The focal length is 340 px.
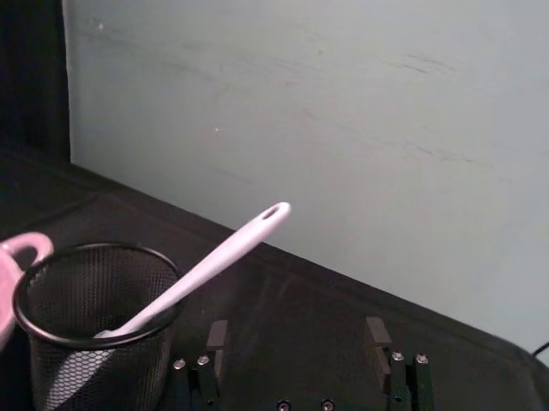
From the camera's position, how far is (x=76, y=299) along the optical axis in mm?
220

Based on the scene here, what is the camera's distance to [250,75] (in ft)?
2.29

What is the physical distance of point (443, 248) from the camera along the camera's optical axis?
2.315 ft

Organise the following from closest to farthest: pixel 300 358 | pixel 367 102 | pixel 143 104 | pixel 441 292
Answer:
pixel 300 358 → pixel 367 102 → pixel 441 292 → pixel 143 104

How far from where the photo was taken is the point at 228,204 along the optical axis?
82.5 cm

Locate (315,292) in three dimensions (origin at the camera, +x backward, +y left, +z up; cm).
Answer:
(-39.9, -4.9, -10.2)

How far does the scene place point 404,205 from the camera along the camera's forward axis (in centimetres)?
69.7

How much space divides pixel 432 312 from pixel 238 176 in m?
0.51

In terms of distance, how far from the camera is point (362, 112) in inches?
25.89

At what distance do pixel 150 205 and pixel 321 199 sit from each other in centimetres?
39.4

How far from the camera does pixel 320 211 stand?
759 mm

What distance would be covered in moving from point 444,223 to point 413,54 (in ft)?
1.10

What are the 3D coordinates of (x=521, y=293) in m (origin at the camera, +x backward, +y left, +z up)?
(-0.692, -0.511, -0.180)

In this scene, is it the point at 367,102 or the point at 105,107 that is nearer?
the point at 367,102

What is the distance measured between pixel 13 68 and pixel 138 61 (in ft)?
0.93

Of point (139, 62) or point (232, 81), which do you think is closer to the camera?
point (232, 81)

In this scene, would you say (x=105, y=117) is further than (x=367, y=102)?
Yes

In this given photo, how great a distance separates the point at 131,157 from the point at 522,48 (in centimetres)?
84.8

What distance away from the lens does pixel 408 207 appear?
0.70 metres

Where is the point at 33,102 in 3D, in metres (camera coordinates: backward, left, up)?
(-0.799, 0.573, 0.249)

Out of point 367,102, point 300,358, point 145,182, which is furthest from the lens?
point 145,182

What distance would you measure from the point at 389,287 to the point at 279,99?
489 millimetres

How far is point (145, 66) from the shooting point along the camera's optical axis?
76.4cm
